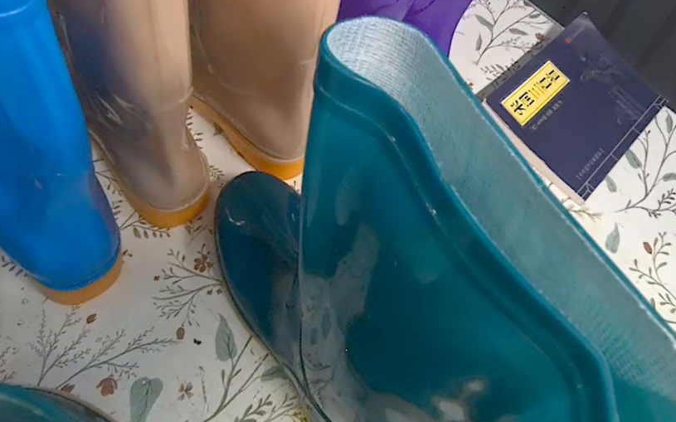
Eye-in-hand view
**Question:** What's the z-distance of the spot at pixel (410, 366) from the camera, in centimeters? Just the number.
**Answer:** 21.8

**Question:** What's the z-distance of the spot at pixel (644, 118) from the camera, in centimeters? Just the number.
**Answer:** 55.1

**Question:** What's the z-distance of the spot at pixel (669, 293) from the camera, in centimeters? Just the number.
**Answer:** 46.4

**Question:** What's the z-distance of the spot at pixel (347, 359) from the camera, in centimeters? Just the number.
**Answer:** 26.3

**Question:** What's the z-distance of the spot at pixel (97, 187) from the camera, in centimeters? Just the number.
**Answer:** 34.2

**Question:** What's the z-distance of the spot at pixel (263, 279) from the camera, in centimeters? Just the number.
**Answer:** 39.1

